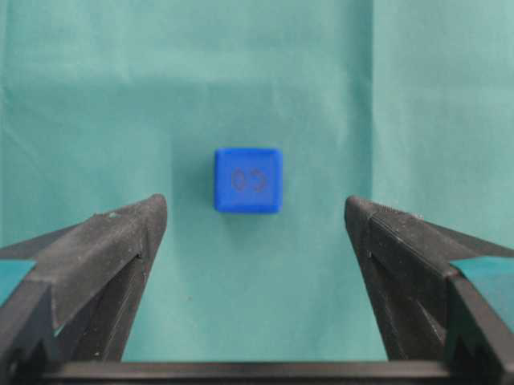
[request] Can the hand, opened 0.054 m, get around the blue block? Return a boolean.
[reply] true
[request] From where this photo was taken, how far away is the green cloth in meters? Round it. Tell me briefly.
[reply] 0.34 m.
